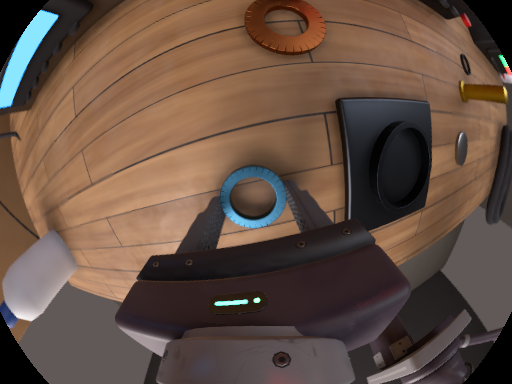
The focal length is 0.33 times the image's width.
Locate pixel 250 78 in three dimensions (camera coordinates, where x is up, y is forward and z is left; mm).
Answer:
(116, 148, 6)

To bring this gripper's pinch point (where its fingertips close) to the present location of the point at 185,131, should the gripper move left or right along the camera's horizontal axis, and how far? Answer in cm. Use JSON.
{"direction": "left", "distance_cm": 7.4}

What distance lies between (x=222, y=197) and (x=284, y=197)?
0.064m

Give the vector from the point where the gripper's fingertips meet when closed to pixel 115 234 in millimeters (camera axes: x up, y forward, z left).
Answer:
(-66, 31, 240)

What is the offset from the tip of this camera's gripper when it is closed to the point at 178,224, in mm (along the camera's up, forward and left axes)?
(-36, 22, 101)

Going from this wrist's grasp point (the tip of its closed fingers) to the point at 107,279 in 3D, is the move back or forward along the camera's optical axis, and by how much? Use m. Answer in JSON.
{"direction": "forward", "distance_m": 0.086}

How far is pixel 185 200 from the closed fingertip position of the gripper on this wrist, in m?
0.084

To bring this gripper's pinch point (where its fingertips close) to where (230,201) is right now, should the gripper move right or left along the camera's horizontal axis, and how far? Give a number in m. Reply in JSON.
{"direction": "left", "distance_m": 0.025}

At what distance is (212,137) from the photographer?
17.0cm

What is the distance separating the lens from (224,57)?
138 mm

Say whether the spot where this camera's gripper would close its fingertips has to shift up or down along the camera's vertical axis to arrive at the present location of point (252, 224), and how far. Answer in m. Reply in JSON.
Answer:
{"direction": "down", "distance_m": 0.029}

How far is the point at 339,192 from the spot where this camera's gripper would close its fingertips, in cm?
10.7

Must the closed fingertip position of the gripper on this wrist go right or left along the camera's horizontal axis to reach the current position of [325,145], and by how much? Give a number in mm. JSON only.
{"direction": "right", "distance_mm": 80}

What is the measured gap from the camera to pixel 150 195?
0.192 m

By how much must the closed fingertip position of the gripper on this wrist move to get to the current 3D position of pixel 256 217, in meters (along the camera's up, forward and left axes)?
(-0.022, 0.003, -0.003)

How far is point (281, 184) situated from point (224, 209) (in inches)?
2.58

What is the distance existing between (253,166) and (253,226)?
6.7cm

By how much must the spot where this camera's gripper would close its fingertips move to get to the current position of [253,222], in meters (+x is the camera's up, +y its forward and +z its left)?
(-0.027, -0.001, 0.000)

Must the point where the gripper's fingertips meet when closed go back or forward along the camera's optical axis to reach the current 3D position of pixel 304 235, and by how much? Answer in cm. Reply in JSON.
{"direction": "back", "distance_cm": 11.5}

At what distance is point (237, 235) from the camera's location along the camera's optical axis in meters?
0.213
